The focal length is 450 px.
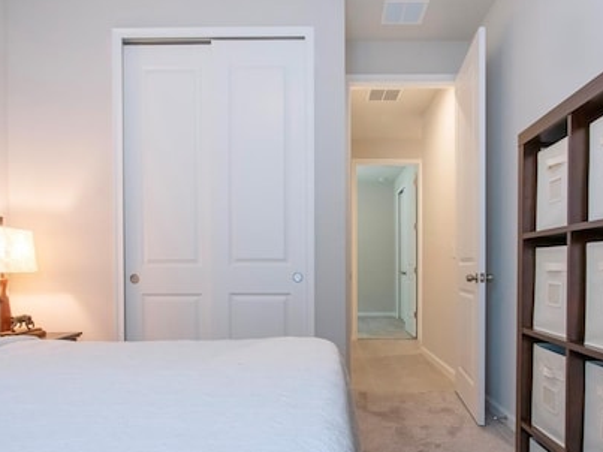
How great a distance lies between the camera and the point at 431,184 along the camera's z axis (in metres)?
4.90

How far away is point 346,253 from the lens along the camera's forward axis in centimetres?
290

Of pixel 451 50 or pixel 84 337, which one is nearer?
pixel 84 337

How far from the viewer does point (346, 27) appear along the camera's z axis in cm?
342

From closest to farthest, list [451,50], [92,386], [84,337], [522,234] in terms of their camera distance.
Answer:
[92,386], [522,234], [84,337], [451,50]

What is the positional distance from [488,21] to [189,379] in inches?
125

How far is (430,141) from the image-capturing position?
4945 millimetres

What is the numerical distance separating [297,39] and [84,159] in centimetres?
156

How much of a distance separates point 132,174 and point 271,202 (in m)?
0.93

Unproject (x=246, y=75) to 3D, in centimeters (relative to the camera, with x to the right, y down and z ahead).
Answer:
(-37, -96, 290)

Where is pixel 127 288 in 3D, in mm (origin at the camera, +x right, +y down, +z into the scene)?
(-1131, 404, 2799)

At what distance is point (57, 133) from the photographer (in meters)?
2.76

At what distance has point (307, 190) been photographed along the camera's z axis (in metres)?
2.87

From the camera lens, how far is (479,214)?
9.42 feet

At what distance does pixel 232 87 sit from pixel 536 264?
2.03m

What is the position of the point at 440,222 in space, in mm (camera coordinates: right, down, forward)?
(1321, -28, 4551)

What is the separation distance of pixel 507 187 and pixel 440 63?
1297 millimetres

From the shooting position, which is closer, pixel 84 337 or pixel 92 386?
pixel 92 386

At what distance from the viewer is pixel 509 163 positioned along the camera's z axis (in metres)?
2.84

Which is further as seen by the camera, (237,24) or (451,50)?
(451,50)

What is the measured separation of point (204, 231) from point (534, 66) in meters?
2.07

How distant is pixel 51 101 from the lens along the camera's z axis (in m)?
2.76

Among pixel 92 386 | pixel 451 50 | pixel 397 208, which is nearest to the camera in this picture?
pixel 92 386
